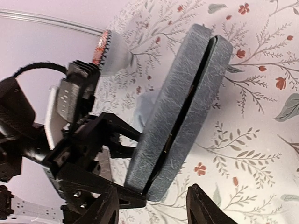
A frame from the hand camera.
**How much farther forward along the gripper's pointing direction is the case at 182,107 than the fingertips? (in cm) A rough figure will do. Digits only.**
5

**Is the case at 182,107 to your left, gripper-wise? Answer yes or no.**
no

